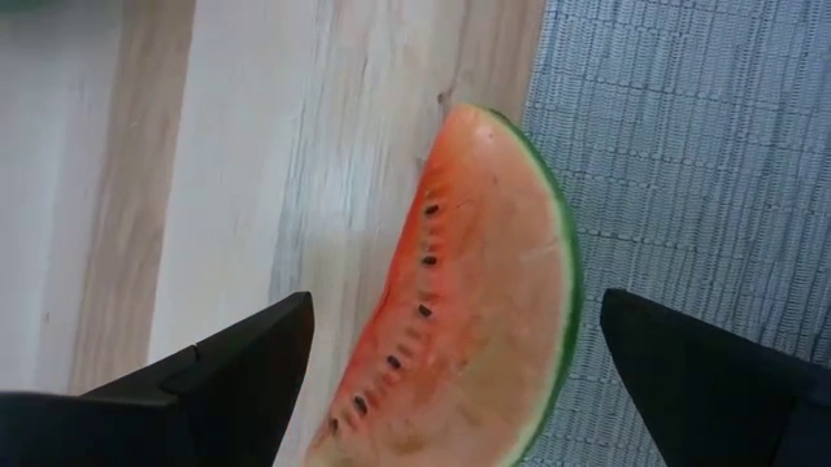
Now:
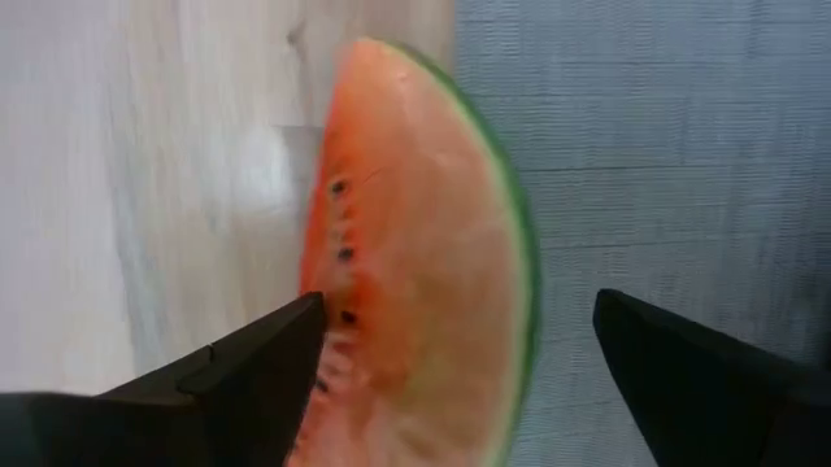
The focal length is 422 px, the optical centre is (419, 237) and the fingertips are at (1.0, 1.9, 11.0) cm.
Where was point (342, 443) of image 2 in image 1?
[406, 411]
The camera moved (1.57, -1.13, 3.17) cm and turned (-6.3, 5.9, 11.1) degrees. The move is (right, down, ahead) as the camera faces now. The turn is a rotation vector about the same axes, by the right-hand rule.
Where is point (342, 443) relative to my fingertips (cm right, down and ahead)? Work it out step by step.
Same point in image 1: (406, 411)
Lens distortion: small
Corrected for the turn = (406, 411) rotated by (6.3, -5.9, -11.1) degrees = (392, 363)
Shift in y = 363 - 443 = -80 px
Pixels from centre = 363 - 237 = 126 px
Depth = (focal length * move down - pixels from centre * move ahead) / shift = (422 * (-1.13) - 126 * 3.17) / (-80) = (-476.86 - 399.42) / (-80) = -876.28 / (-80) = 11.0 cm
Right of the camera = (x - centre x) * depth / focal length = (342 - 419) * 11.0 / 422 = -2.0 cm
Down from the camera = (y - centre y) * depth / focal length = (443 - 237) * 11.0 / 422 = 5.4 cm
From the fingertips = (right, down, depth) - fingertips = (-2.0, 5.4, 11.0) - (1.0, 1.9, 11.0) = (-3.0, 3.5, 0.0) cm
Between the fingers? no
